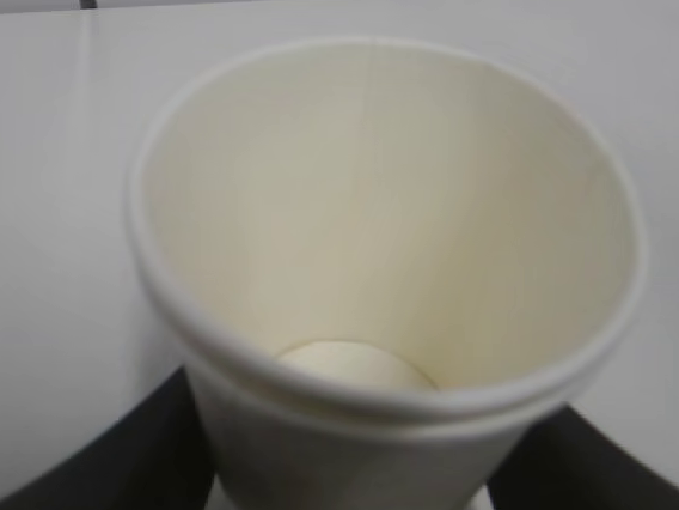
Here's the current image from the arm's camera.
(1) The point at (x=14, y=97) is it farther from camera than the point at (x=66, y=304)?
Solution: Yes.
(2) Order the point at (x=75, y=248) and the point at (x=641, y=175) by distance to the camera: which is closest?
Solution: The point at (x=75, y=248).
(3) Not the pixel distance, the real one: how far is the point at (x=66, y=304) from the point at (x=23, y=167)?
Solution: 0.07 m.
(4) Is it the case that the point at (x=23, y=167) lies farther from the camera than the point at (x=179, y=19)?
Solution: No.
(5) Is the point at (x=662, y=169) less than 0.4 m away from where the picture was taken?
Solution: Yes.
